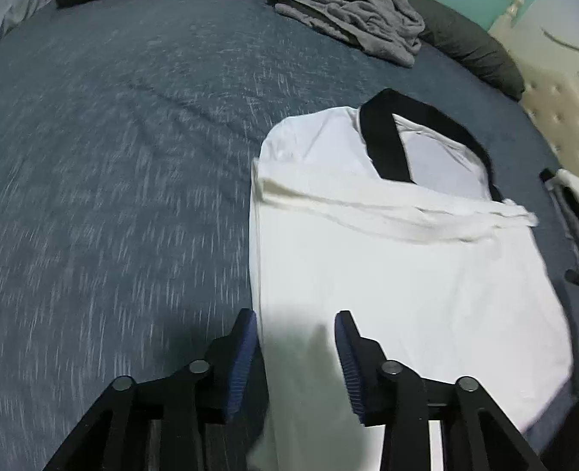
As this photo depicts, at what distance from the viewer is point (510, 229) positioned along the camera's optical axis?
27.0cm

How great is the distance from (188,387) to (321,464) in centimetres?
11.8

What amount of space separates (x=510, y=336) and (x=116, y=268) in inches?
14.69

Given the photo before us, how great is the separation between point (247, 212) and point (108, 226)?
9.7 cm

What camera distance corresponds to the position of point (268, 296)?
16.1 centimetres

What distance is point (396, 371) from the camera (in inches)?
2.99

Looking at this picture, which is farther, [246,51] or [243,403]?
[246,51]

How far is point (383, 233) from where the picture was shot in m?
0.205

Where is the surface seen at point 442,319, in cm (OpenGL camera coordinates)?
(13.0, -7.1, -18.7)

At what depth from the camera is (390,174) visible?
0.234 m

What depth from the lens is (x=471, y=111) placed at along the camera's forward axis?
0.493 metres

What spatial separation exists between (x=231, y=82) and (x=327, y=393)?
0.296 metres

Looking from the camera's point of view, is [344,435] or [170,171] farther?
[170,171]

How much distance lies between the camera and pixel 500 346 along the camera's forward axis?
19.3cm

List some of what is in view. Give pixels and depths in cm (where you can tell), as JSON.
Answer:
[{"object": "white T-shirt", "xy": [401, 262], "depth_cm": 19.9}, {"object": "crumpled grey garment", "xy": [358, 17]}, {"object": "blue bedspread", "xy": [100, 167], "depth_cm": 15.7}, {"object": "black collar", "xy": [387, 142], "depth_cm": 24.9}]

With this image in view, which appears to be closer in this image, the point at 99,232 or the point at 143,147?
the point at 99,232

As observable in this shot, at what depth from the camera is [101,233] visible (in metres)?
0.138

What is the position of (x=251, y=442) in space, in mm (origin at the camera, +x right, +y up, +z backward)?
(-23, -118, -114)
